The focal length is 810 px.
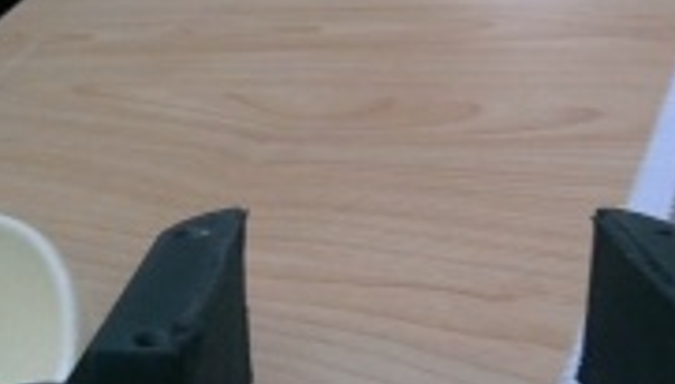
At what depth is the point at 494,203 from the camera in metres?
0.294

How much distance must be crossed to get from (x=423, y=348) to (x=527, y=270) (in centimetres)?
4.4

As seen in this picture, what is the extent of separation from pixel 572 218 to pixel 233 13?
0.278 metres

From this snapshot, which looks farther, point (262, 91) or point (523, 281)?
point (262, 91)

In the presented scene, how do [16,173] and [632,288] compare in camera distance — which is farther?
[16,173]

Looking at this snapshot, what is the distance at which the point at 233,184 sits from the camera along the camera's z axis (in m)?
0.357

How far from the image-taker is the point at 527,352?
0.242 meters

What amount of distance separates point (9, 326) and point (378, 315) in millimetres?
124

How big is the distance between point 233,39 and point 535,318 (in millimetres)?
273

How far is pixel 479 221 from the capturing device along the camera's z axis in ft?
0.950

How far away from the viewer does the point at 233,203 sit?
1.134 ft

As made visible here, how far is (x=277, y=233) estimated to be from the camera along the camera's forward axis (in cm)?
32.3

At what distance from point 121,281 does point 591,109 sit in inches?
7.87

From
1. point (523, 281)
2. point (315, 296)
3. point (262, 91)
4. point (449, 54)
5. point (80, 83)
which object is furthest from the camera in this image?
point (80, 83)

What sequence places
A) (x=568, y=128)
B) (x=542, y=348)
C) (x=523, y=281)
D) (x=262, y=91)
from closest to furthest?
(x=542, y=348), (x=523, y=281), (x=568, y=128), (x=262, y=91)

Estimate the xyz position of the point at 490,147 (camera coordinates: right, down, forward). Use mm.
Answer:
(60, -17, 318)

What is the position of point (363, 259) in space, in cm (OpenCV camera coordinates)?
(1.0, 2.5, 29.6)

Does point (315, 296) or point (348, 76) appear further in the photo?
point (348, 76)

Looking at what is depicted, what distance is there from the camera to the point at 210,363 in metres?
0.078

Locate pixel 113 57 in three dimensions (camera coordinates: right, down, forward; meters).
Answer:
(-0.135, -0.081, 0.497)

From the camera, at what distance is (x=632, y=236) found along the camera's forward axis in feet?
0.295

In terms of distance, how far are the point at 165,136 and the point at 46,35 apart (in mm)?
206

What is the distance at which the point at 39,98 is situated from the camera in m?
0.487
